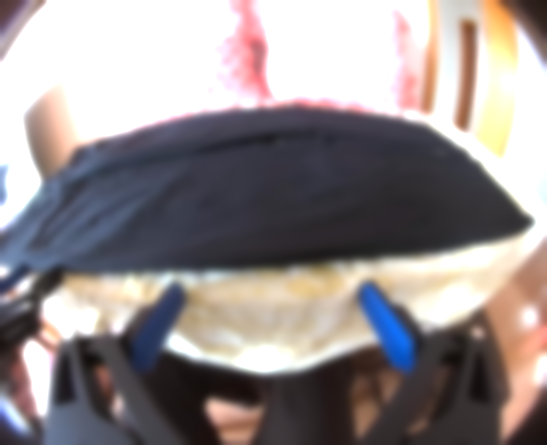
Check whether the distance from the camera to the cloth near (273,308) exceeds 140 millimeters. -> No
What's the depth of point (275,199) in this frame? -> 162 millimeters
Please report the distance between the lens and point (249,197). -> 166 millimeters
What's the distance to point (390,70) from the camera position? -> 361 millimeters
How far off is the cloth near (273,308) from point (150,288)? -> 76 millimeters
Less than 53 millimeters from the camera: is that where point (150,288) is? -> No
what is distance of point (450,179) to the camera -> 178 millimeters
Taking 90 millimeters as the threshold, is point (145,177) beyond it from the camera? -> Yes
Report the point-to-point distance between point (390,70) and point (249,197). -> 512 millimeters
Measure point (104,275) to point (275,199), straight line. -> 145 millimeters
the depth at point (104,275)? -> 114 millimeters
